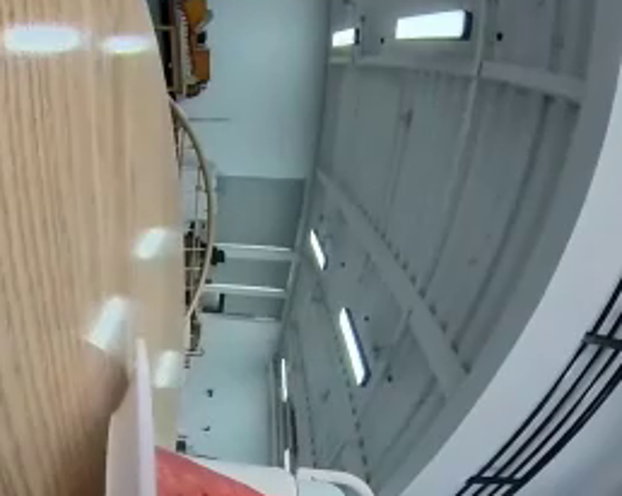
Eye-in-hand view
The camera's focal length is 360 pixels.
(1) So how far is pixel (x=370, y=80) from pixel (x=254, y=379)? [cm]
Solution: 385.9 cm
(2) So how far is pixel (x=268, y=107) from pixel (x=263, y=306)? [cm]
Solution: 279.6 cm
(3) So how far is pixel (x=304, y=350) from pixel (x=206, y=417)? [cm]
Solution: 153.8 cm
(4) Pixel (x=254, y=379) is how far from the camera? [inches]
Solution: 179.4 in
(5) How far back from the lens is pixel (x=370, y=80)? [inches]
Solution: 179.9 in
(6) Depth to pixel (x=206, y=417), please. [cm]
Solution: 417.7 cm
